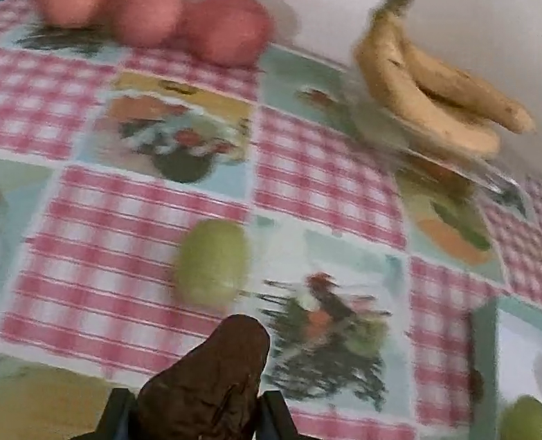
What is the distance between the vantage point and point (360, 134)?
1.321ft

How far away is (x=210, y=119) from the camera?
0.328 m

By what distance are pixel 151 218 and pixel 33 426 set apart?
5.57 inches

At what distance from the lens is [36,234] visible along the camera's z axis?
22.0 cm

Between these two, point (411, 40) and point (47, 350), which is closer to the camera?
point (47, 350)

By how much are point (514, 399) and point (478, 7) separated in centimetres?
40.3

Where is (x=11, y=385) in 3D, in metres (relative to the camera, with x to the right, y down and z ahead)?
(-0.124, 0.078, 0.166)

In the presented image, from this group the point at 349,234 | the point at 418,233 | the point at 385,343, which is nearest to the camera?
the point at 385,343

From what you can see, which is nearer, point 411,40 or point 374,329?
point 374,329

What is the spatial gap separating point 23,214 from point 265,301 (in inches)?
6.14

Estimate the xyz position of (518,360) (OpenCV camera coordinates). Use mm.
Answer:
(215, 105, 303)

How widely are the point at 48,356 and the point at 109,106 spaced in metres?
0.194

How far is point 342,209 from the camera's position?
0.315m

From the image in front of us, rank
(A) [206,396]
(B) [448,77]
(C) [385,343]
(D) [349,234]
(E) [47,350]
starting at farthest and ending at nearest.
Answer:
1. (B) [448,77]
2. (D) [349,234]
3. (C) [385,343]
4. (E) [47,350]
5. (A) [206,396]

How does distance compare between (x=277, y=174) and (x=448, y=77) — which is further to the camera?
(x=448, y=77)

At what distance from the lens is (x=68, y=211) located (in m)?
0.237

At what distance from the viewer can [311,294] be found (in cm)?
26.6

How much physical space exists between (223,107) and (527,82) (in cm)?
40.3

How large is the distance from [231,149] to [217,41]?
12.0cm

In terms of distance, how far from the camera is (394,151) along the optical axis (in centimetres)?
38.6

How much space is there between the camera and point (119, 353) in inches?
7.82

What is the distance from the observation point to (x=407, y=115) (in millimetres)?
332

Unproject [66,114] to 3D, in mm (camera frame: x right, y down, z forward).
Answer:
(-145, -82, 280)
